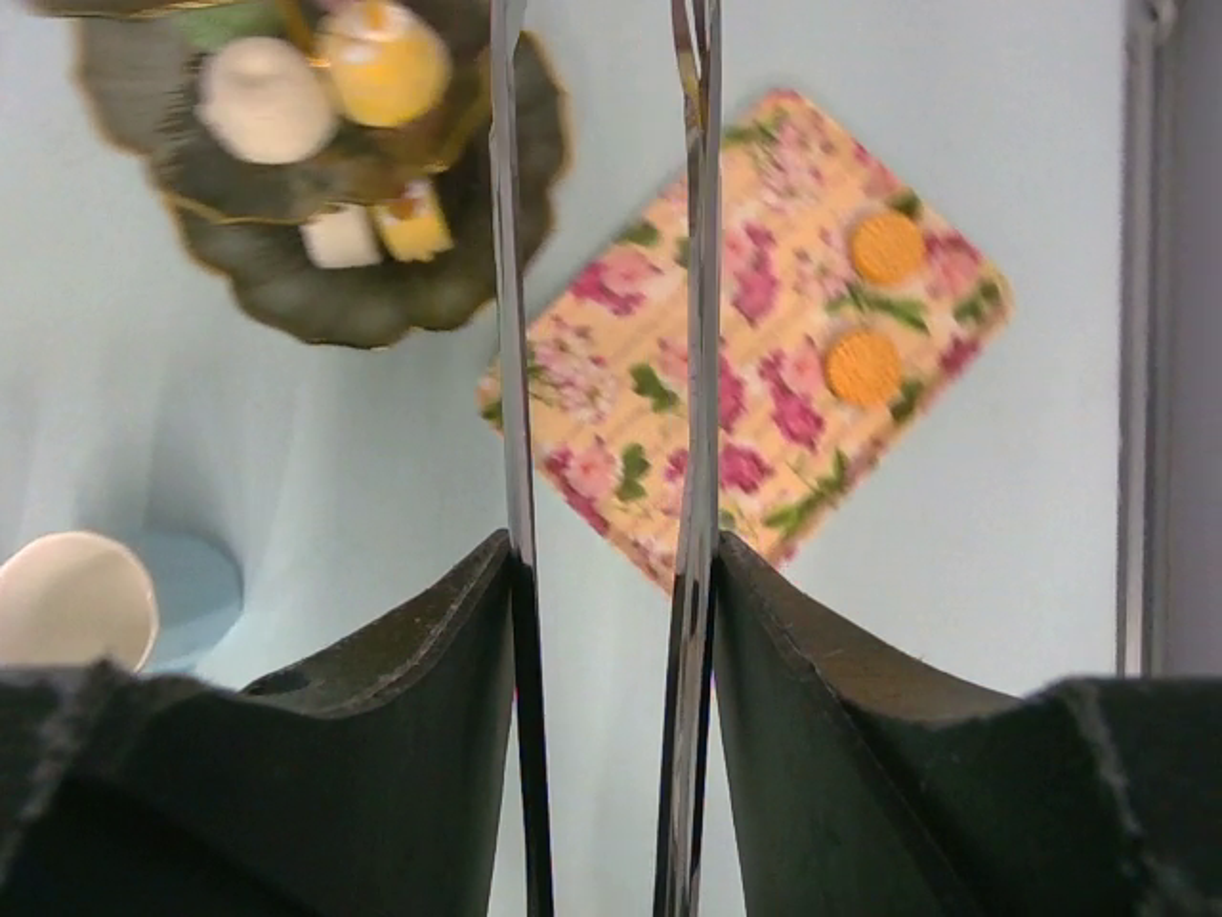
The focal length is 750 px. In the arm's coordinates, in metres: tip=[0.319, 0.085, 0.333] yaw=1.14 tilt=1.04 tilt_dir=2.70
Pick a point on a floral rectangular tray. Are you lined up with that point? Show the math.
Floral rectangular tray: pixel (860, 304)
Where the gripper would land if lowered vertically: (618, 568)
Gap right in the picture ≈ 0.157 m
Gap up in the picture ≈ 0.166 m
Picture right, in the arm's axes = (cos(yaw), sin(yaw)) = (cos(1.14), sin(1.14)) = (0.418, 0.909)
Picture up, in the arm's axes = (-sin(yaw), cos(yaw)) = (-0.909, 0.418)
Move = gap right · picture right + gap up · picture up = 0.157 · (0.418, 0.909) + 0.166 · (-0.909, 0.418) = (-0.085, 0.212) m
Target = tip + move = (0.319, 0.085) + (-0.085, 0.212) = (0.234, 0.297) m
Distance to move = √((-0.085)² + 0.212²) = 0.228 m
Lined up (within 0.02 m)? 0.228 ≥ 0.02, so no
